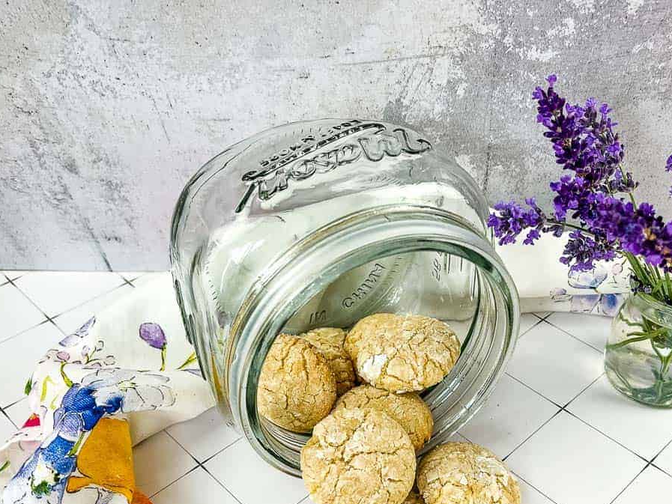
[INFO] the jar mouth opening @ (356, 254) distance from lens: 41.7 cm
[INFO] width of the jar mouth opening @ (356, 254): 11.5 cm
